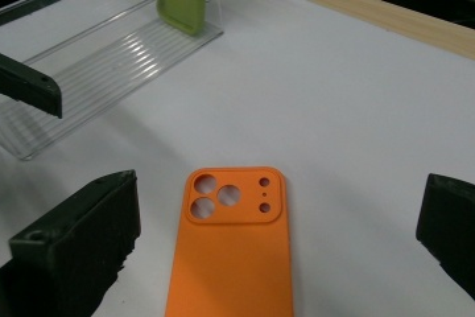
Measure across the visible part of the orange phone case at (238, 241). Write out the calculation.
Real size: about 7.4 cm
Edge pixels: (177, 241), (289, 241)
Size in the image = 289 - 177 = 112 px
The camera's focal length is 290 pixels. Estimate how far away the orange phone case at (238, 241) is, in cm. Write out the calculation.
Distance from the camera = focal length * real size / size in the image = 290 * 7.4 / 112 = 19.2 cm
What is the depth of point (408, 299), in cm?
17.1
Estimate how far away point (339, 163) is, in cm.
22.9
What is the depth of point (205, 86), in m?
0.292
